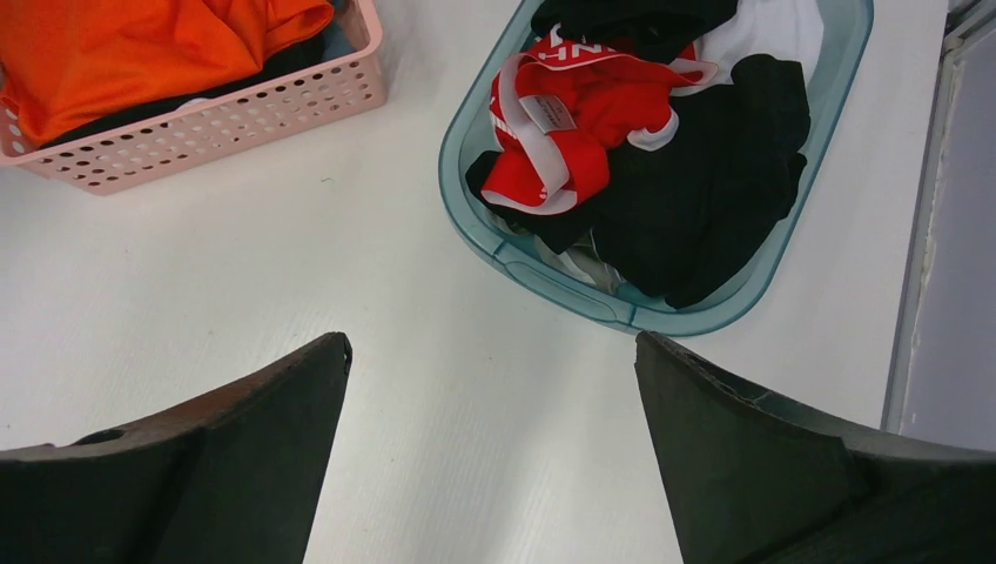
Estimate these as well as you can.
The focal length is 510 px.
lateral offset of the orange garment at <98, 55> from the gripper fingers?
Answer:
0.285 meters to the left
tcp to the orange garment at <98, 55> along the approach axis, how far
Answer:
0.274 meters
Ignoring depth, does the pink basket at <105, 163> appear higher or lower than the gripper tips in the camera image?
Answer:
higher
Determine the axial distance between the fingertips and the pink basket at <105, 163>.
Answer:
0.241 meters
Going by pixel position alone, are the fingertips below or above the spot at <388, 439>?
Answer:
above
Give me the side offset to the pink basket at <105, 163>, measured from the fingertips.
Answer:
0.305 meters to the left
